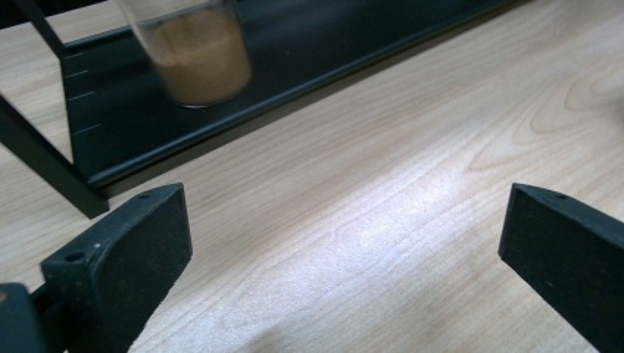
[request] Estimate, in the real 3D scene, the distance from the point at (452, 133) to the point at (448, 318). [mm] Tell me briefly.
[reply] Best guess: 114mm.
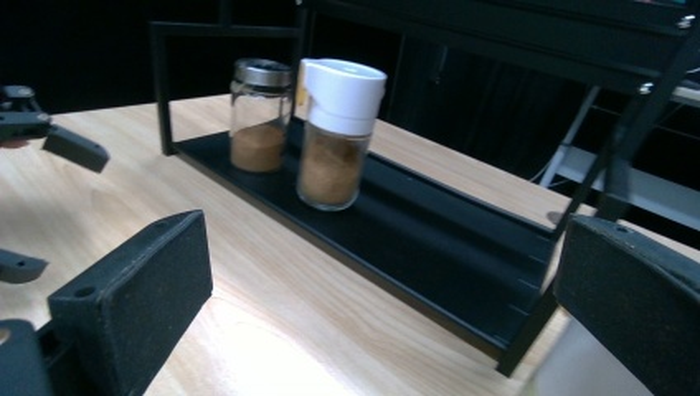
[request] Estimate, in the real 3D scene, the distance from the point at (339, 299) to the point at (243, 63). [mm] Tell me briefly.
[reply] Best guess: 199mm.
